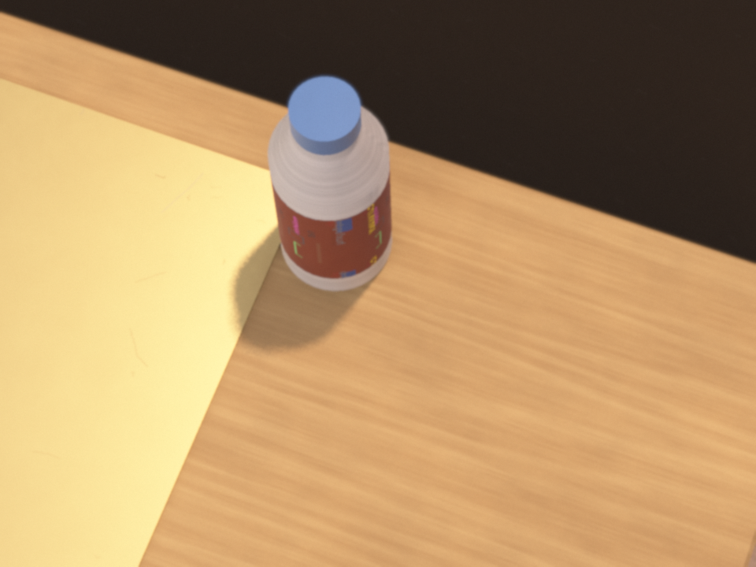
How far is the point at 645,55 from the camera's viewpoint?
160.7 cm

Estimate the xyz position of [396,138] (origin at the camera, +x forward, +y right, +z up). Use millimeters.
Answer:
(1896, 16, 128)

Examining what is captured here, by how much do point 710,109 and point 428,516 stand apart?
755 mm

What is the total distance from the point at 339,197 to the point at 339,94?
1.87 inches

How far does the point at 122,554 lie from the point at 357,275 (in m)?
0.166

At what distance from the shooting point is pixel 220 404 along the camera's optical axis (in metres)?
0.987

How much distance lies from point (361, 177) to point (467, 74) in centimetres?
83.8

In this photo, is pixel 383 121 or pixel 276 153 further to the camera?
pixel 383 121

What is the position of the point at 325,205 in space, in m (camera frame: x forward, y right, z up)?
(0.918, -0.022, 0.033)

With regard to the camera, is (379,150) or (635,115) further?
(635,115)

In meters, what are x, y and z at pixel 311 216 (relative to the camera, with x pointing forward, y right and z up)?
(0.929, -0.029, 0.029)

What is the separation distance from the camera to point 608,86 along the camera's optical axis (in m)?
1.670

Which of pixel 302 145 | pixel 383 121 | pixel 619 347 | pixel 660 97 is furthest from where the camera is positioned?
pixel 383 121

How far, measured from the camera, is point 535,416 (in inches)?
38.65

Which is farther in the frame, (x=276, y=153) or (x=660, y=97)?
(x=660, y=97)

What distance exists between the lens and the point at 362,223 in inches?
37.13

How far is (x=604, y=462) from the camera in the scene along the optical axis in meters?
0.973

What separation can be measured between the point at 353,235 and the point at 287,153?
0.058 m

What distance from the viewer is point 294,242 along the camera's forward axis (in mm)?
967

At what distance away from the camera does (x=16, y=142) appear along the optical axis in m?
1.038

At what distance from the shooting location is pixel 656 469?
0.971 metres

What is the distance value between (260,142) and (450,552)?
0.728 ft

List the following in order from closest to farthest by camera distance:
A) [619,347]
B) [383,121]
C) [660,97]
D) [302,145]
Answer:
[302,145] < [619,347] < [660,97] < [383,121]
